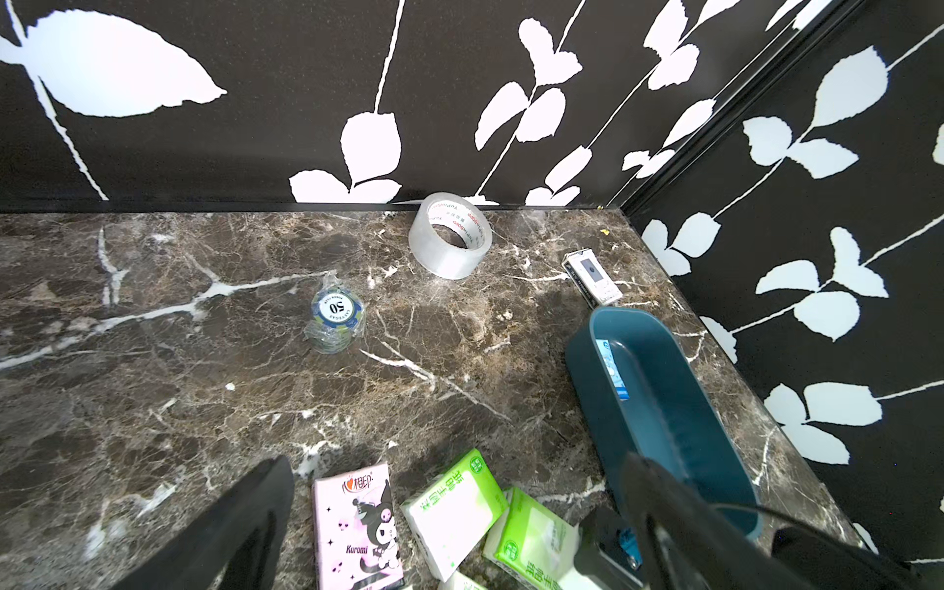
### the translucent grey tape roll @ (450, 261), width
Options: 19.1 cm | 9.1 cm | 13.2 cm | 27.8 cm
9.1 cm

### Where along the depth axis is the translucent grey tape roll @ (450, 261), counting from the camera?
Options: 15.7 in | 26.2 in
15.7 in

